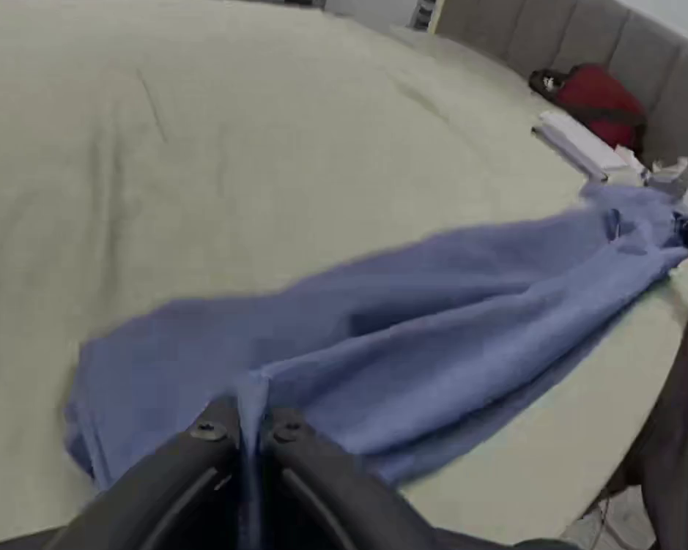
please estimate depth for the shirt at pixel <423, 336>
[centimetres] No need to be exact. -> 17 cm
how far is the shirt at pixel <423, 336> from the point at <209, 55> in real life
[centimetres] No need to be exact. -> 49 cm
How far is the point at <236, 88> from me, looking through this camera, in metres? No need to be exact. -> 0.41 m
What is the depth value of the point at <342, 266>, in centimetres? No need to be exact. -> 23 cm
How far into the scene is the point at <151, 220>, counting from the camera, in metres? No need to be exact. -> 0.23 m
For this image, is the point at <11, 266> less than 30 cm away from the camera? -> Yep
